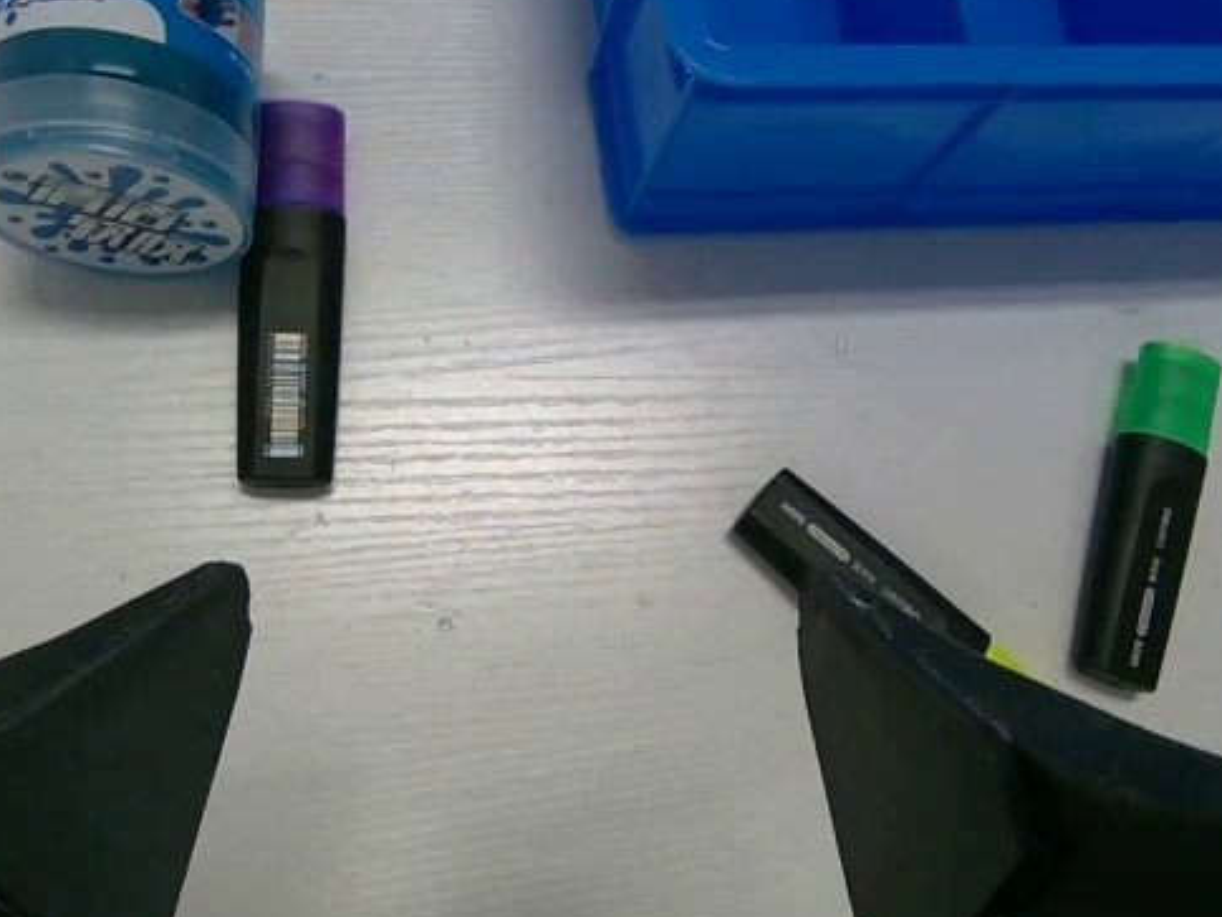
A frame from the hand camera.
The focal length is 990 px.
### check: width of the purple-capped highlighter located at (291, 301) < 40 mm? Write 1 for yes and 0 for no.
1

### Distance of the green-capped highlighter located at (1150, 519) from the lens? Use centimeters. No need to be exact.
28 cm

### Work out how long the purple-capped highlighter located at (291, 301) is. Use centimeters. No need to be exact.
10 cm

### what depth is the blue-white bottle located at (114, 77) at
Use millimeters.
211 mm

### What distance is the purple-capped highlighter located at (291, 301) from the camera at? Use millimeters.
256 mm

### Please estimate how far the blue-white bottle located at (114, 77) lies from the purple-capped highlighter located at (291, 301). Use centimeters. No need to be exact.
7 cm

